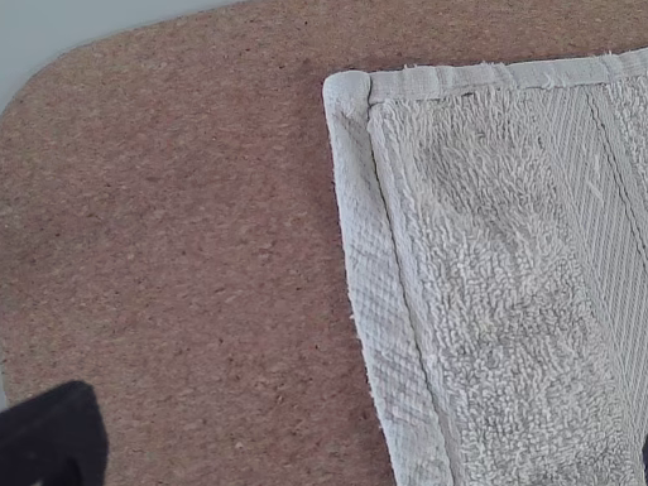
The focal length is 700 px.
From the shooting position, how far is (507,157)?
188mm

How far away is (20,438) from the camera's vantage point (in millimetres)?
72

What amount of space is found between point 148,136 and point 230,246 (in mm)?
42

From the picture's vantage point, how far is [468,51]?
0.20 metres

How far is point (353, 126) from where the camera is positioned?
189 mm

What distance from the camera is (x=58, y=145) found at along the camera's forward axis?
0.19 m

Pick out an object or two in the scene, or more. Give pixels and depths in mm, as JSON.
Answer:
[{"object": "towel", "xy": [513, 275], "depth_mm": 178}]

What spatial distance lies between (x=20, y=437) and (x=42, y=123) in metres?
0.15

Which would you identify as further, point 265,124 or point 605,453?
point 265,124

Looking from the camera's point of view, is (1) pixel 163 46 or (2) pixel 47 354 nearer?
(2) pixel 47 354

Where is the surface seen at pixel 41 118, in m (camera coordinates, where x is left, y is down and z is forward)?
(0.089, -0.039, 0.195)

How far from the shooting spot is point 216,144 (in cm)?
19.1

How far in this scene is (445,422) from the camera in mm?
169

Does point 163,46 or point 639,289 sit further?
point 163,46

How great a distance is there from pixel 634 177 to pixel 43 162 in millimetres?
175

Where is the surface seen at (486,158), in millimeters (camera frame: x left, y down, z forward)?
(-45, -24, 188)

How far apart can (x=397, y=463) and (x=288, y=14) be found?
5.26 inches

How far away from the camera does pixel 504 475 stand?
0.17 metres
